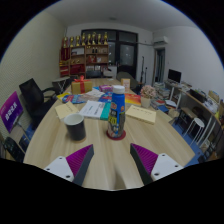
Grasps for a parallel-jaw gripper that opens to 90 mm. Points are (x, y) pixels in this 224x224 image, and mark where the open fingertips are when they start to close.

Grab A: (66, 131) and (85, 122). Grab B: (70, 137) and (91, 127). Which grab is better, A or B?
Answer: A

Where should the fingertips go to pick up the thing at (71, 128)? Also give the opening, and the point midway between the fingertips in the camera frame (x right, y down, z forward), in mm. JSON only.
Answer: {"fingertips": [[64, 127], [85, 122]], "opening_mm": 90, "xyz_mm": [-150, 52, 325]}

